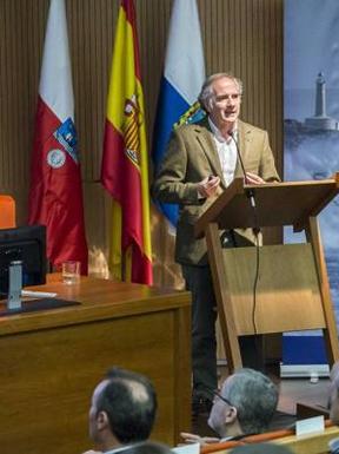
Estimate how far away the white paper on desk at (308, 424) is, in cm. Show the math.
Opposite edges: (295, 429), (324, 423)
Real size ≈ 8.4 cm
Apparent size = √((324 − 295)² + (429 − 423)²) = 30 px
Focal length ≈ 1890 px
Distance from the camera = focal length × real size / apparent size = 1890 × 8.4 / 30 = 529.2 cm
